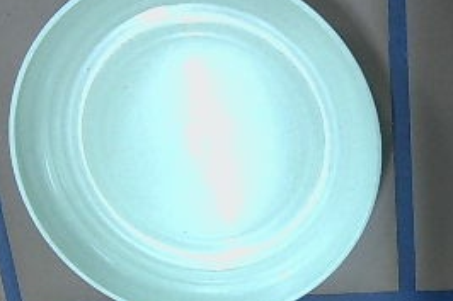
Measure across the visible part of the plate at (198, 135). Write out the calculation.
True size ≈ 19.6 cm
Opposite edges: (11, 141), (380, 141)
Size in pixels = 380 - 11 = 369 px
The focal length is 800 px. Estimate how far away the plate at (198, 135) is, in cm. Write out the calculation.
Distance from the camera = focal length * true size / size in pixels = 800 * 19.6 / 369 = 42.5 cm
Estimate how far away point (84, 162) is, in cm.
43.9
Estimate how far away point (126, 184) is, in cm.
44.3
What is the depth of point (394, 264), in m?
0.456
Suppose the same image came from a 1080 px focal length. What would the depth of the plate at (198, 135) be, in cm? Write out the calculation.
Distance from the camera = focal length * true size / size in pixels = 1080 * 19.6 / 369 = 57.4 cm
